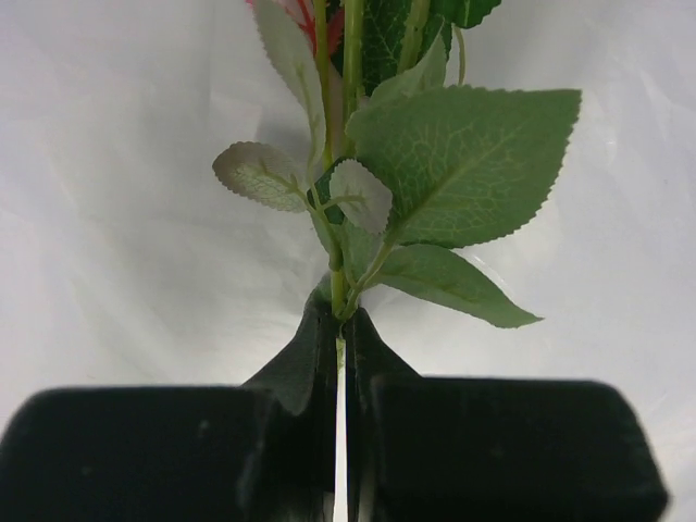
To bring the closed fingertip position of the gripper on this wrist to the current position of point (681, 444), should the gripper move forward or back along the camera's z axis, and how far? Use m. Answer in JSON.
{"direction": "forward", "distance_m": 0.034}

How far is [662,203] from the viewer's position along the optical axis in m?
0.130

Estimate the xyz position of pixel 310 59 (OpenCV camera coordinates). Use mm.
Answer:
(-10, -51, 106)

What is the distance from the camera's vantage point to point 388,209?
106mm

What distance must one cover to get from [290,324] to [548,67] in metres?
0.112

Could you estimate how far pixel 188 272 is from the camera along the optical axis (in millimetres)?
143

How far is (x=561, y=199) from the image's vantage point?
5.13 inches

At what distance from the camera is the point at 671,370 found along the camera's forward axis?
163 mm

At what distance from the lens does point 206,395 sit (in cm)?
3.4

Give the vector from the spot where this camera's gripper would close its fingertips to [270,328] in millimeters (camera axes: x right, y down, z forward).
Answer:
(-25, 6, 5)

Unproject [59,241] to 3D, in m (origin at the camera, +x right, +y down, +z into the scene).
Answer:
(-0.094, -0.007, 0.137)

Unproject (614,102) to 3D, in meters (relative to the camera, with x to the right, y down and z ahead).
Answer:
(0.073, -0.044, 0.116)

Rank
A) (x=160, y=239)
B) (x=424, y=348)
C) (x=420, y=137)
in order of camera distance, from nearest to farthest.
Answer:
1. (x=420, y=137)
2. (x=160, y=239)
3. (x=424, y=348)

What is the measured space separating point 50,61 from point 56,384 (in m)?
0.122

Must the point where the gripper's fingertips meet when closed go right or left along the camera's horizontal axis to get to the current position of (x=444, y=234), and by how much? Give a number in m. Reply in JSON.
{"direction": "right", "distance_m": 0.027}

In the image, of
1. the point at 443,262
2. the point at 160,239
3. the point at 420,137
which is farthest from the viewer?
the point at 160,239

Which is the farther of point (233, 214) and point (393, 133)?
point (233, 214)

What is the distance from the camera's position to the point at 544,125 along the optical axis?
0.083 m

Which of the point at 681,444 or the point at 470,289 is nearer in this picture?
the point at 470,289

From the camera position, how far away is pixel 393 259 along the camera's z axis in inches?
4.76

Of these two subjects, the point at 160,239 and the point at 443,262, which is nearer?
the point at 443,262

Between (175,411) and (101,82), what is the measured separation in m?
0.114

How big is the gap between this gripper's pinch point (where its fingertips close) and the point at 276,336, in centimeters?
2.6

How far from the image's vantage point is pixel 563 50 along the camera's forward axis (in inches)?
4.34

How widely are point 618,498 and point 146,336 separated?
0.158 meters

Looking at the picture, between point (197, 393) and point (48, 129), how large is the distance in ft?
0.403

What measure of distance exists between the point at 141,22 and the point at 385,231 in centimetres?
8.1
